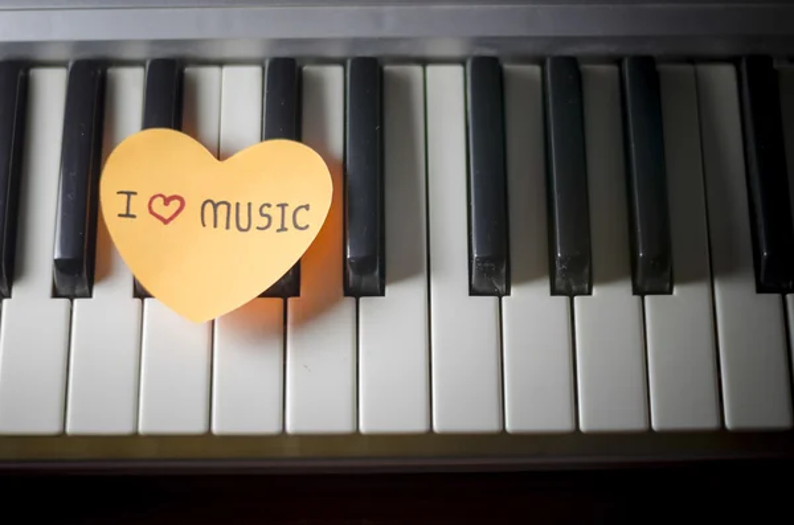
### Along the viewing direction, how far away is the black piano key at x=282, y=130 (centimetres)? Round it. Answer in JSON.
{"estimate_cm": 39}

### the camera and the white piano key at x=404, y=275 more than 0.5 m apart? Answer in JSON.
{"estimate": false}

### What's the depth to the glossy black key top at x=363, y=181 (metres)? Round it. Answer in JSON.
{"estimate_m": 0.38}

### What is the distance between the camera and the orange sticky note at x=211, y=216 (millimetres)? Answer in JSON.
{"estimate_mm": 377}

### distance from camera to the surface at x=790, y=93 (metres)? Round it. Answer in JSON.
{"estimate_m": 0.40}

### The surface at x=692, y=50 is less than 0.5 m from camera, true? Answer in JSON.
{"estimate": true}

